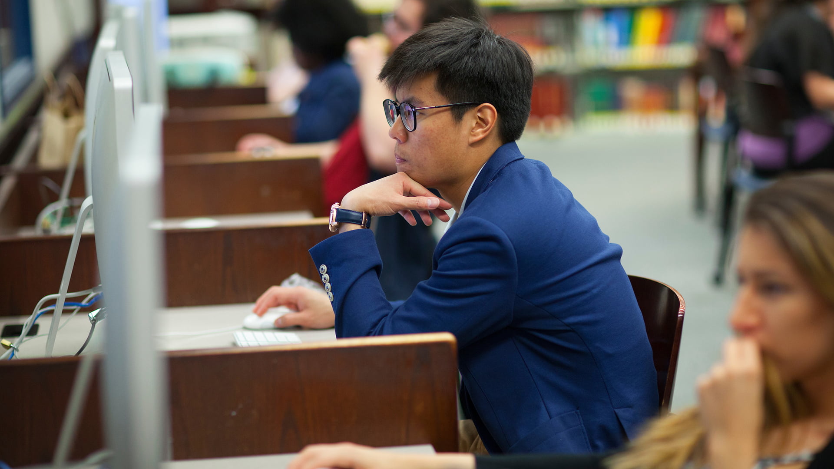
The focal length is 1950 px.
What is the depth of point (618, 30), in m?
10.138
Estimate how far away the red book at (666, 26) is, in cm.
1008.0
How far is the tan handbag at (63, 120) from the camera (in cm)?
389.6
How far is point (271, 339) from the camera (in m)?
2.936
